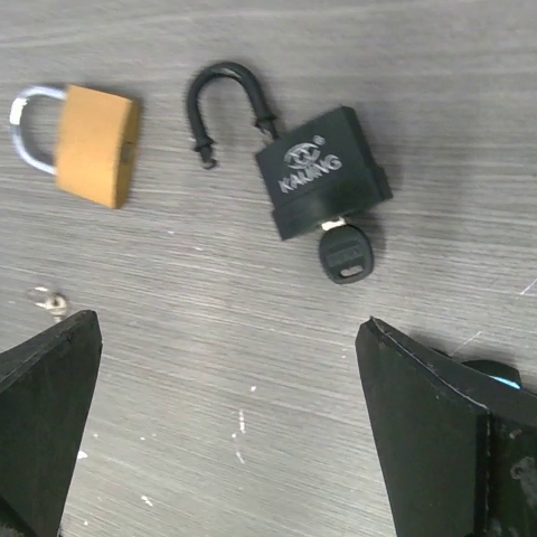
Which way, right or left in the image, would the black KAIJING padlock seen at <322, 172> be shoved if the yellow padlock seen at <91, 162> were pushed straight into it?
Right.

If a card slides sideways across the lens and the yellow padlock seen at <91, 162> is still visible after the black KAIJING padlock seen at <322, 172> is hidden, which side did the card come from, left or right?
Right.

